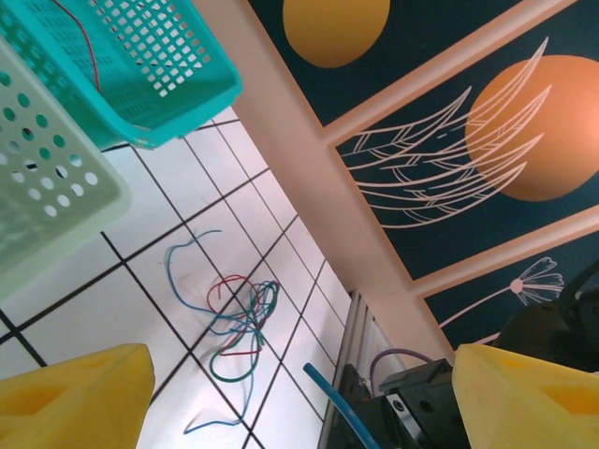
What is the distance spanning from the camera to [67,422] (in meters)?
0.06

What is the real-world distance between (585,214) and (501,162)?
0.549 feet

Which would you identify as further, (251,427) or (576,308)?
(251,427)

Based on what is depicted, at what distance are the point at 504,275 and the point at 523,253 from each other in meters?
0.05

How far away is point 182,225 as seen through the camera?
40.4 cm

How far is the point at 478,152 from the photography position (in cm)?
63.1

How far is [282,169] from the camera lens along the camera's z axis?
0.72m

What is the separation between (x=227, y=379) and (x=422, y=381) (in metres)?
0.25

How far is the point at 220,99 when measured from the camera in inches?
14.76

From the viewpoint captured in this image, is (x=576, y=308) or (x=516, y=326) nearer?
(x=576, y=308)

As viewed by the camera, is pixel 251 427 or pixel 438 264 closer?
pixel 251 427

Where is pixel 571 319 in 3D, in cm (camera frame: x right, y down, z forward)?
(13.9, 4.7, 18.6)

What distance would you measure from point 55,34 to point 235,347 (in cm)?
36.2

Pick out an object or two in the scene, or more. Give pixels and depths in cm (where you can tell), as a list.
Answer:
- blue cable (341, 403)
- cables (239, 327)
- tiled table (140, 282): 32.4 cm

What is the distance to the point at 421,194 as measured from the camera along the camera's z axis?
679 millimetres

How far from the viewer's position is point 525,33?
0.56 m

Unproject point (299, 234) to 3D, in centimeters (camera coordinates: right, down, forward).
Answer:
(0.2, 1.4, 65.4)

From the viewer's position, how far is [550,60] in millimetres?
561
